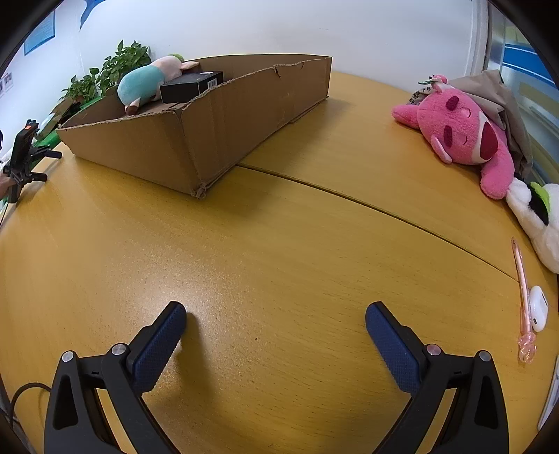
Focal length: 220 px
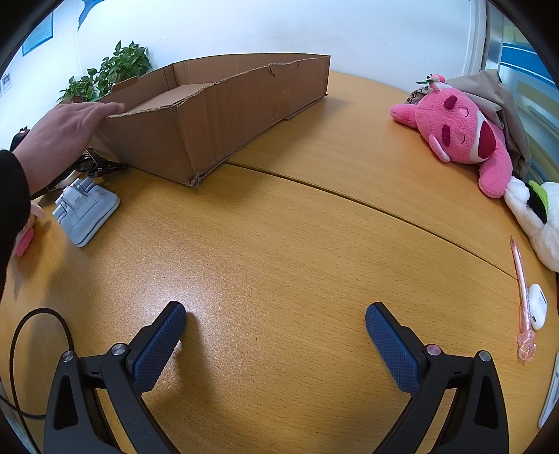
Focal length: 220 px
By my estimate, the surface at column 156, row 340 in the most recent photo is 7.2 cm from the camera.
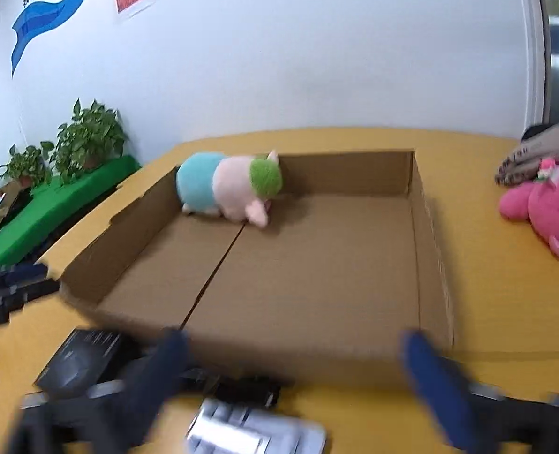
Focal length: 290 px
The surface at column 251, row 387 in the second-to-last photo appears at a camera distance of 8.8 cm.
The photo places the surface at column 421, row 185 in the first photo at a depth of 18.5 cm.
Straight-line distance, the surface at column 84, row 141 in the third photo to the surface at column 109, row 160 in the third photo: 18.2 cm.
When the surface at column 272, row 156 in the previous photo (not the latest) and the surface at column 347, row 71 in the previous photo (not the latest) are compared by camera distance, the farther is the surface at column 347, row 71 in the previous photo (not the latest).
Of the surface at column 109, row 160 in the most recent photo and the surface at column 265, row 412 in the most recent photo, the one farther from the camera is the surface at column 109, row 160 in the most recent photo.
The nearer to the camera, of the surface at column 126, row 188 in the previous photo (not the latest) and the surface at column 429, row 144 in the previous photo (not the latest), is the surface at column 126, row 188 in the previous photo (not the latest).
